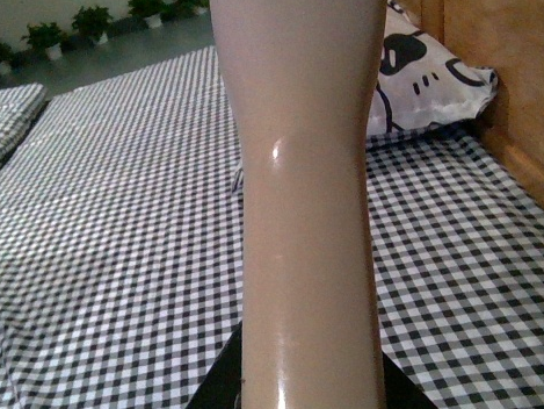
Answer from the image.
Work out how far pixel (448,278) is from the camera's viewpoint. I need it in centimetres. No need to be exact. Its depth is about 53 cm.
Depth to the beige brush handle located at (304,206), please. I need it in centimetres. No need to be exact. About 8 cm from the camera.
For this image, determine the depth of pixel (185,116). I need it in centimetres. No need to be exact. That's 111 cm.
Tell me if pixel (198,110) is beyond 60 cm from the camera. Yes.
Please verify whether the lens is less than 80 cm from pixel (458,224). Yes.
